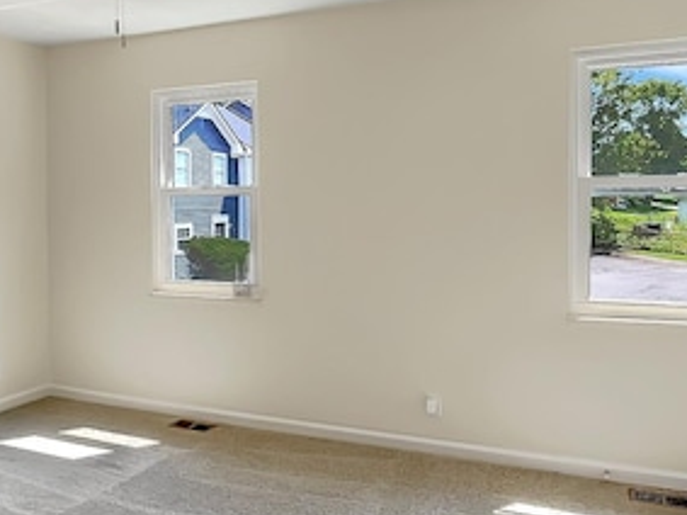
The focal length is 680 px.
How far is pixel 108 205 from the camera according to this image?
4.70 m

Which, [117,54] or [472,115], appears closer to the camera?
[472,115]

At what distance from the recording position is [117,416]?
450 cm

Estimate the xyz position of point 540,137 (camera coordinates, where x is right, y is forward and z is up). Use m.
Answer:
(1.00, 3.47, 0.62)

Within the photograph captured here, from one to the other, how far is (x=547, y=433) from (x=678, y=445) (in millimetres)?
603

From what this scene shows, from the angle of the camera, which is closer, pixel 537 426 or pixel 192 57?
pixel 537 426

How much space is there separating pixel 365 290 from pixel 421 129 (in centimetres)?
96

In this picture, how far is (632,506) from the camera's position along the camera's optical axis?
3.17 metres

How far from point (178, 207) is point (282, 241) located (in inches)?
36.3

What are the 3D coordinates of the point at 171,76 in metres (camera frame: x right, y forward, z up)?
(-1.14, 4.40, 1.20)

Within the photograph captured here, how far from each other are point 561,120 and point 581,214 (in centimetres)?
49

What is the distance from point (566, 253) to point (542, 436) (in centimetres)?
95

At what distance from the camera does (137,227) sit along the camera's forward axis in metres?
4.62

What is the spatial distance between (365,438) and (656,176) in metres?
2.11

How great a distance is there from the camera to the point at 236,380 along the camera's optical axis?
4.33 meters

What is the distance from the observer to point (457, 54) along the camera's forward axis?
3.60 metres

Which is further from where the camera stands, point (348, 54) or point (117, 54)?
point (117, 54)

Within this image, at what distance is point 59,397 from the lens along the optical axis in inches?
193

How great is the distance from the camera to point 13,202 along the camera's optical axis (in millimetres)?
4623

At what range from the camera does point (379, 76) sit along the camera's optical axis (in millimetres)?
3796

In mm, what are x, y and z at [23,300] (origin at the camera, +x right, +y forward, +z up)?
(-2257, 4733, -291)
